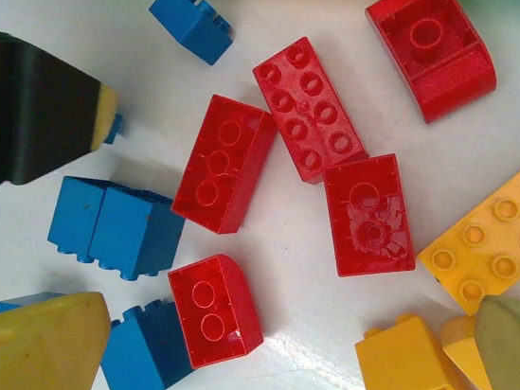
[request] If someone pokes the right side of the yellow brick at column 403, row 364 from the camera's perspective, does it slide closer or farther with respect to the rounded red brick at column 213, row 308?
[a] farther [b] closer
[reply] b
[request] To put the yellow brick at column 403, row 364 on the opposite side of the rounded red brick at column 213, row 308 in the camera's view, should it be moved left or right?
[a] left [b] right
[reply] a
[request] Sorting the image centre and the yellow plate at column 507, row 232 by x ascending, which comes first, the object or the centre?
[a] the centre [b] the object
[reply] a
